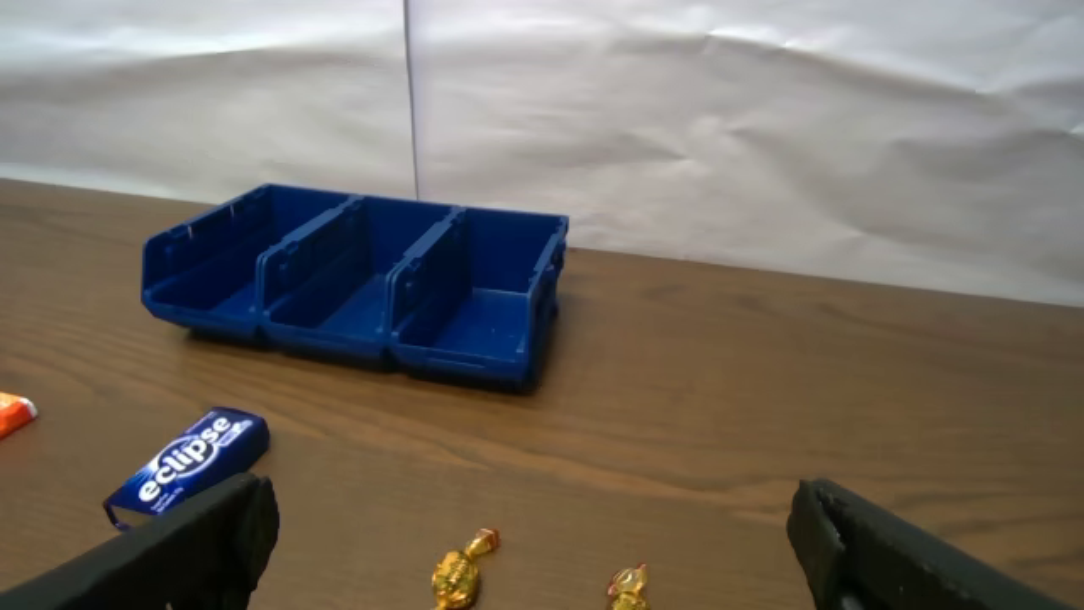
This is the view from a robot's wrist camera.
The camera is 248 millimeters above the table.
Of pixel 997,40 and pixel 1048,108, pixel 1048,108 is lower.
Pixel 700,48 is 209 millimeters above the table.
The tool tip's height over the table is 171 millimeters.
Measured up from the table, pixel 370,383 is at 0 millimeters.
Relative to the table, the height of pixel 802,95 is 178 millimeters.
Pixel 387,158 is 84 millimeters above the table.
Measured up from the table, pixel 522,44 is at 204 millimeters.
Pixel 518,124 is 132 millimeters above the table.
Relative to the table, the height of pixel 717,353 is 0 millimeters.
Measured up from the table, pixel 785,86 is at 184 millimeters.
